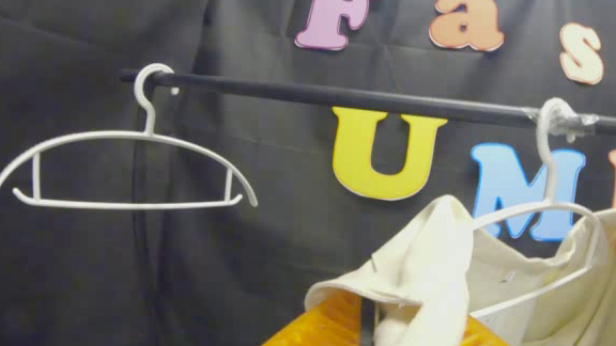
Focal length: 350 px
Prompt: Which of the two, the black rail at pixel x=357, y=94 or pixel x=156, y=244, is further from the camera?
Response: pixel x=156, y=244

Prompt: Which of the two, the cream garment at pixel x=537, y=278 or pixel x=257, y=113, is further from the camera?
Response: pixel x=257, y=113

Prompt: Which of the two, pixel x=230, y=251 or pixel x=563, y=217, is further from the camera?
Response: pixel x=230, y=251

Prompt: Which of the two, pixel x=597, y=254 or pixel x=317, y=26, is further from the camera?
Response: pixel x=317, y=26

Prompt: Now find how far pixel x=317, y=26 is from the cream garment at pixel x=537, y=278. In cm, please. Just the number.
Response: 108.9

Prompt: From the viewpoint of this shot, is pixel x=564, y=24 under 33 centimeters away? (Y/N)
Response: N

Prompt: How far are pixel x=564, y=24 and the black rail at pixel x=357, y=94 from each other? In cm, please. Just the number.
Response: 98.9

